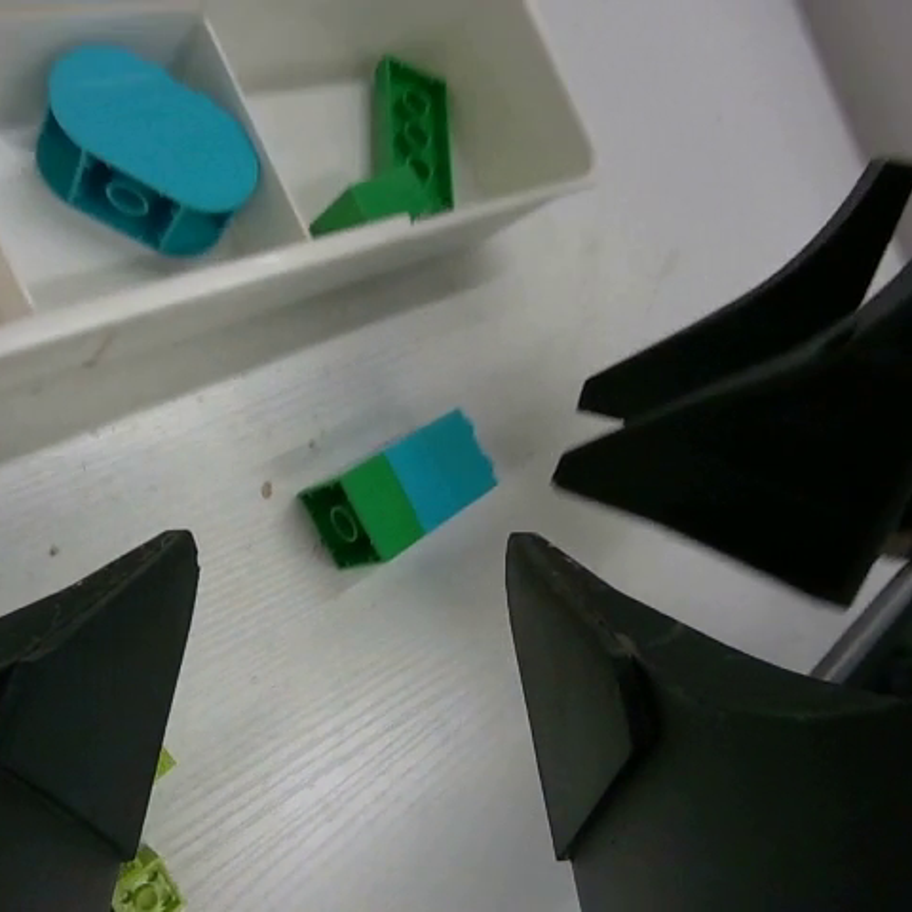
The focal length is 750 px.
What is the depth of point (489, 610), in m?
0.293
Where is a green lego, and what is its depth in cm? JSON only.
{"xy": [409, 95], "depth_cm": 31.3}
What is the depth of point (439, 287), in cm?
31.3
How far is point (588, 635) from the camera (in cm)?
9.5
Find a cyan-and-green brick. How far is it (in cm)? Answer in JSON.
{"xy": [371, 512], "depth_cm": 23.7}
